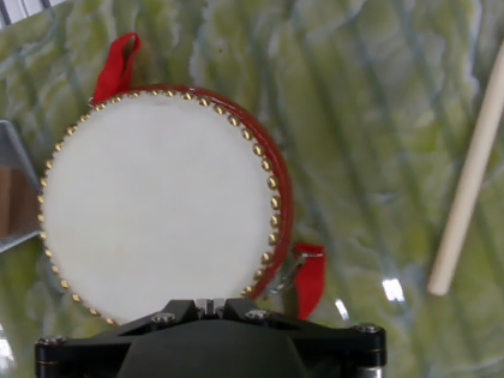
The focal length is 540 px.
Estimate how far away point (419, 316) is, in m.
0.45
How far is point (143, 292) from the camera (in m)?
0.36
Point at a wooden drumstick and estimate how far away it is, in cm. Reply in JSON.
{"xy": [469, 184], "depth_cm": 42.5}
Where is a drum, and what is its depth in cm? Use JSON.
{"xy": [166, 215], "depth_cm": 35.6}
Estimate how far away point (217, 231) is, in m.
0.35
